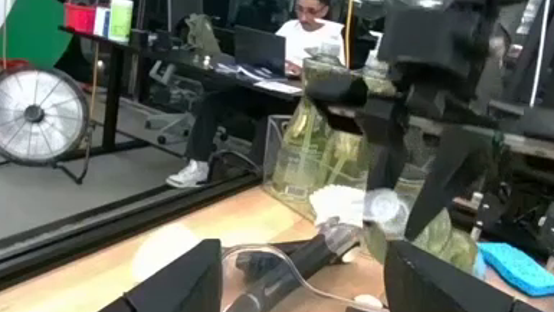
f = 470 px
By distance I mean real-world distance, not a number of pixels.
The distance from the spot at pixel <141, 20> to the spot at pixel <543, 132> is 3.168 metres.
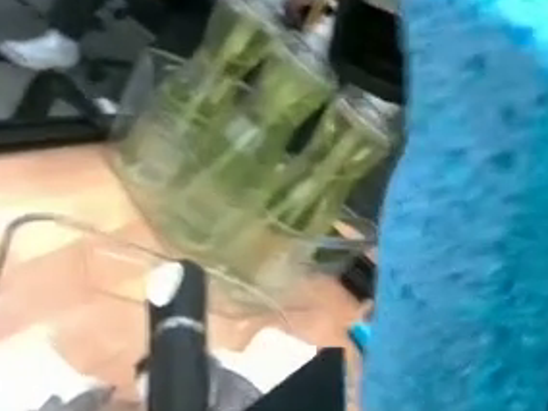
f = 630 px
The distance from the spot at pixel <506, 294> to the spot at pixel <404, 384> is 0.026 metres.
